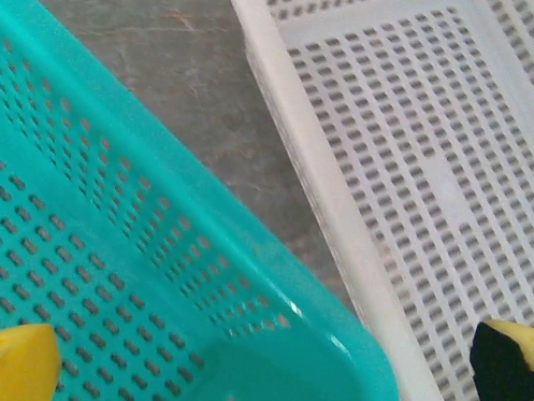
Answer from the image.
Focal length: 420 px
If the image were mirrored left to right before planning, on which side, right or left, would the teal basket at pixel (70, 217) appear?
right

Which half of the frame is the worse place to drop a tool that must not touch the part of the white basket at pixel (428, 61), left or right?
right

